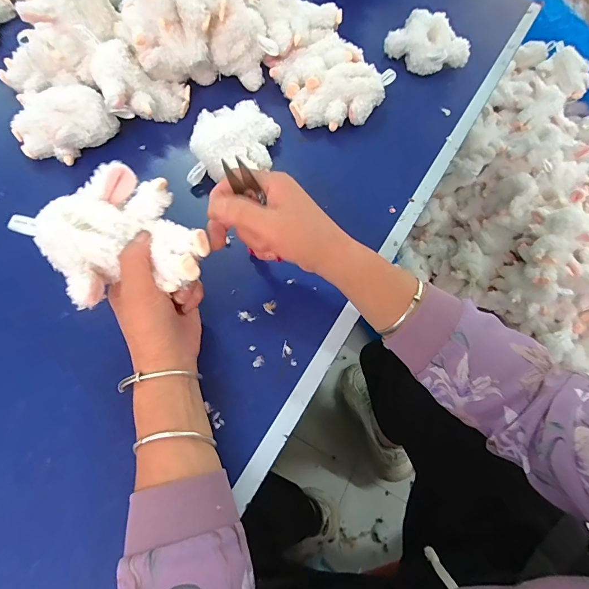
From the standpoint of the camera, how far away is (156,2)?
40.8 centimetres

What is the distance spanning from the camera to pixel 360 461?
2.693 feet

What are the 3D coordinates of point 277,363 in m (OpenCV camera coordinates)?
(-0.018, 0.070, 0.366)

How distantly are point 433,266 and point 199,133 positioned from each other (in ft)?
2.321

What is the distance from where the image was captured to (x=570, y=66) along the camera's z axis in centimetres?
88.3

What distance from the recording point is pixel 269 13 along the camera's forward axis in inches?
18.86

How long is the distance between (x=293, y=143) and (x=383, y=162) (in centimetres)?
12.4

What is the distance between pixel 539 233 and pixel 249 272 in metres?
0.717

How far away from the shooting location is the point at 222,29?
1.464ft

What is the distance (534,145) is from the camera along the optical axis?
792 millimetres

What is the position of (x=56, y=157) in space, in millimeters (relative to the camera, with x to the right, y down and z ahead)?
(-295, -170, 440)

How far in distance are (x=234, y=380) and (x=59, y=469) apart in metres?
0.172

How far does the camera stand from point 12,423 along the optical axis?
0.337m

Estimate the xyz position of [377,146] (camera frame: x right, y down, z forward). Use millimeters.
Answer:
(112, -201, 484)

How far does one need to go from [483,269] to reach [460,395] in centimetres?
62.2

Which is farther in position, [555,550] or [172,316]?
[555,550]

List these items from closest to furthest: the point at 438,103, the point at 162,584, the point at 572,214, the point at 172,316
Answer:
the point at 162,584 < the point at 172,316 < the point at 438,103 < the point at 572,214

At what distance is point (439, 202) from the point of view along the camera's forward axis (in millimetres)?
918

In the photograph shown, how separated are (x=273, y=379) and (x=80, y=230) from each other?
0.708 ft

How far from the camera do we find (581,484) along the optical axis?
0.861ft

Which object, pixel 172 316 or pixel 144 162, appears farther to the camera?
pixel 144 162

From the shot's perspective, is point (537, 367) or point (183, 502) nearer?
point (183, 502)

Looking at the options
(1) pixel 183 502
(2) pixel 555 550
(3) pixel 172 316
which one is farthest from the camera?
(2) pixel 555 550
